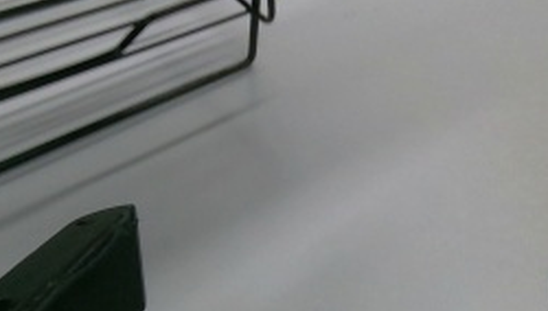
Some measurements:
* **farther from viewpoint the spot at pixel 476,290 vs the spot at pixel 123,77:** The spot at pixel 123,77
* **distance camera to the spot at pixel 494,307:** 0.167 metres
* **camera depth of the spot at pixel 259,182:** 0.203 metres
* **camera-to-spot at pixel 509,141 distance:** 0.227 metres
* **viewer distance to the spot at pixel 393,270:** 0.176 metres
